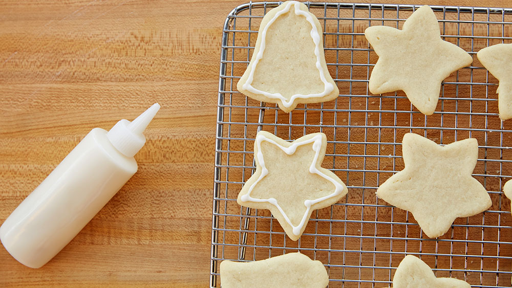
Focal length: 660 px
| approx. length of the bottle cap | 1.8 inches |
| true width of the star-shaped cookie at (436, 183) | 3.0 inches |
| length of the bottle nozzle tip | 1.1 inches |
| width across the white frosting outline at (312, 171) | 2.8 inches |
